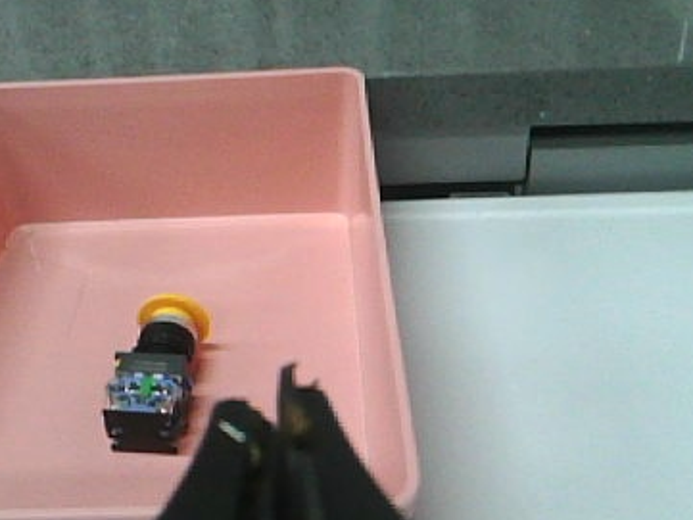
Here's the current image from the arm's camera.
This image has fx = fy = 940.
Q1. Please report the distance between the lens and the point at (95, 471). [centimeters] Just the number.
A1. 43.9

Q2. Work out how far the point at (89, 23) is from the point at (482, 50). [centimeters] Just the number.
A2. 26.8

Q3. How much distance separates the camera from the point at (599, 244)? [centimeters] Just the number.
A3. 58.3

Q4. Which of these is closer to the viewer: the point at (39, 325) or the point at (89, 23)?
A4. point at (39, 325)

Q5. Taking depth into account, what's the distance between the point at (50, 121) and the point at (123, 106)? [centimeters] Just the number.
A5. 4.6

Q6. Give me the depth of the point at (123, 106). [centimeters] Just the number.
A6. 54.7

